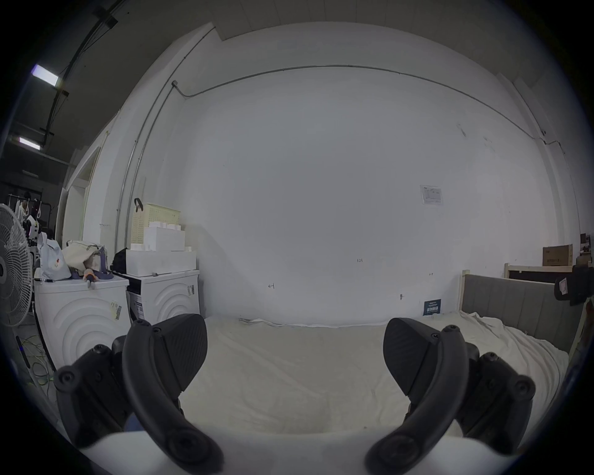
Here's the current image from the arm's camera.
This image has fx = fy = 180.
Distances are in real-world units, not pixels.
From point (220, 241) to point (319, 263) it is 81.0 centimeters.
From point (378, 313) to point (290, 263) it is 75.3 centimeters.
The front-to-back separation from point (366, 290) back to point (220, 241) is 19.5 centimeters.
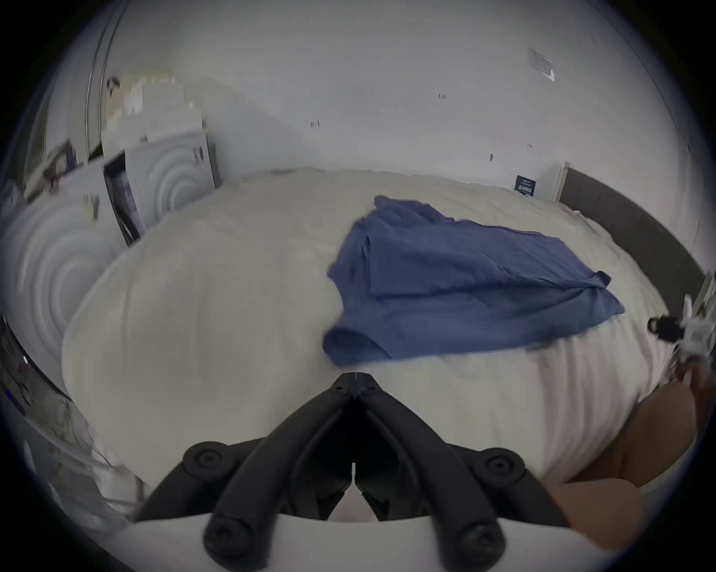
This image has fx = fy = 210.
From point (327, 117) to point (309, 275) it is 99.5 centimeters.
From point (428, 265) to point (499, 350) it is 13.4 centimeters.
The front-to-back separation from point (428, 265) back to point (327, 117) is 57.5 centimeters.
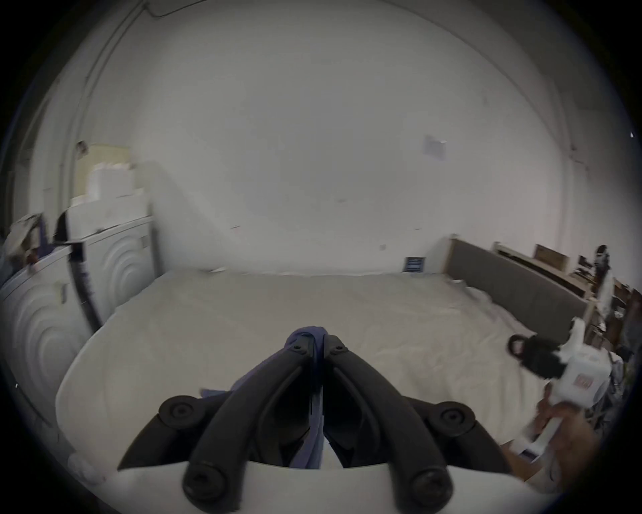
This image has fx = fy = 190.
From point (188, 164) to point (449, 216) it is 191.5 centimeters.
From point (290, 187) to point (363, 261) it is 68.1 centimeters.
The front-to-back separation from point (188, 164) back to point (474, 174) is 27.7 centimeters.
